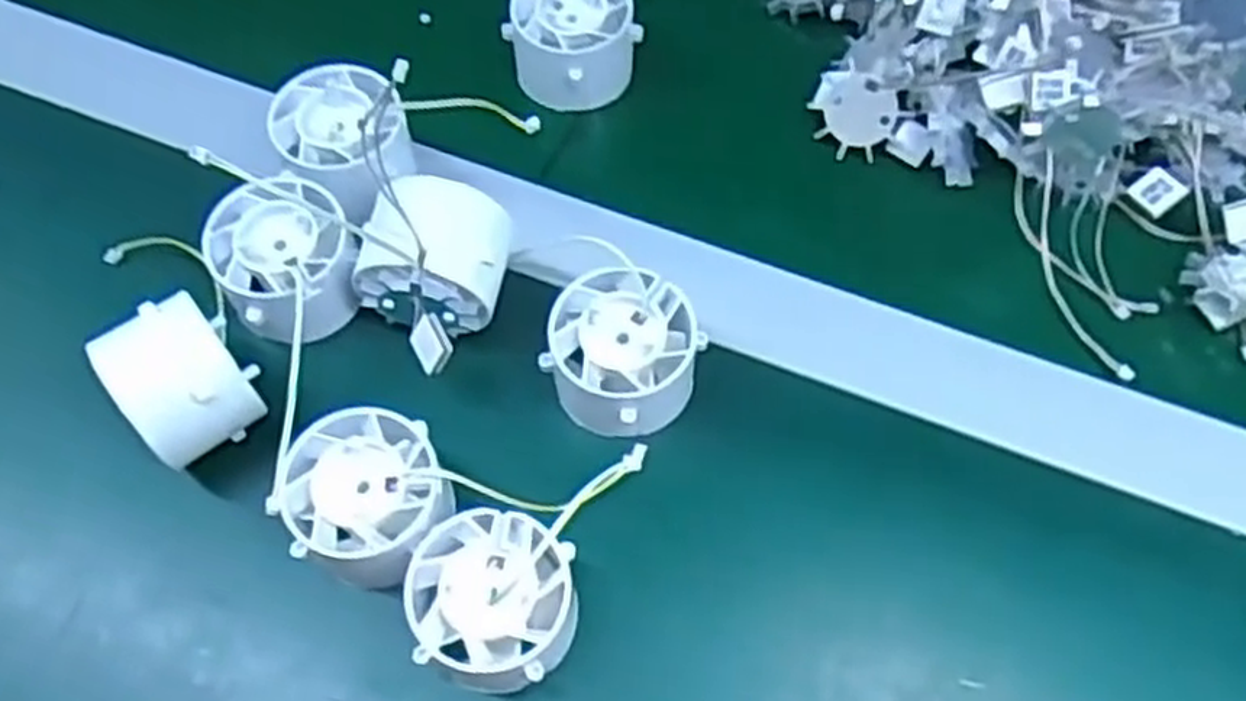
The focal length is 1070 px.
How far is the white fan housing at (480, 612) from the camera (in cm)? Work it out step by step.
Edges: (489, 507), (489, 693)
True size ≈ 5.9 cm
Size in the image = 693 - 507 = 186 px
Distance = focal length * true size / size in the image = 1070 * 5.9 / 186 = 33.9 cm
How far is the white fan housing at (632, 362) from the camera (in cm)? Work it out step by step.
Edges: (619, 266), (619, 437)
True size ≈ 6.0 cm
Size in the image = 437 - 266 = 171 px
Distance = focal length * true size / size in the image = 1070 * 6.0 / 171 = 37.5 cm
